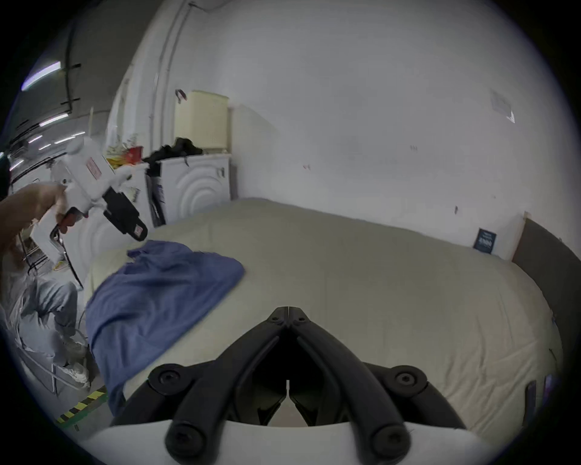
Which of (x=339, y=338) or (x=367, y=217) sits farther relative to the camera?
(x=367, y=217)

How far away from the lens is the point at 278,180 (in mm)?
1202

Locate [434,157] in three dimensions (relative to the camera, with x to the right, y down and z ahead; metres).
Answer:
(0.788, -0.411, 0.663)

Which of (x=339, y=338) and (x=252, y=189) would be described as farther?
(x=252, y=189)

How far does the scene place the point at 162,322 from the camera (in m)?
0.263

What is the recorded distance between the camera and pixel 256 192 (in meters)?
1.332

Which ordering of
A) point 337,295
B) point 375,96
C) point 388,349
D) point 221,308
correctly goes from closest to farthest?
point 388,349 < point 221,308 < point 337,295 < point 375,96

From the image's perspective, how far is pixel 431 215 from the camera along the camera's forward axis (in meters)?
0.773

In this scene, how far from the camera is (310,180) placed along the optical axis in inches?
42.72

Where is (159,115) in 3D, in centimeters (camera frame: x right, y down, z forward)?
(-132.6, -119.1, 113.0)

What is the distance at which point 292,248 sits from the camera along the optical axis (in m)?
0.590

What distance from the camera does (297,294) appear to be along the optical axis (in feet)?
1.278

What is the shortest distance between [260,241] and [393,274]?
46.5 centimetres

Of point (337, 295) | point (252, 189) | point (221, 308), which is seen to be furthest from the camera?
point (252, 189)

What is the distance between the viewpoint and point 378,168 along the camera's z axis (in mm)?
855

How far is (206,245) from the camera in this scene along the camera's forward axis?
0.573 meters

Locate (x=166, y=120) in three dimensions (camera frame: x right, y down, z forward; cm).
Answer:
(-127.7, -115.3, 120.7)

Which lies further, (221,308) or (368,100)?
(368,100)

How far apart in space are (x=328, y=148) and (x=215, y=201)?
2.834 feet

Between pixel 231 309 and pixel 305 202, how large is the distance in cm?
93.1

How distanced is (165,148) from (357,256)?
1.200m

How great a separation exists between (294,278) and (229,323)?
20.2 cm

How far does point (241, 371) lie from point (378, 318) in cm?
36.6
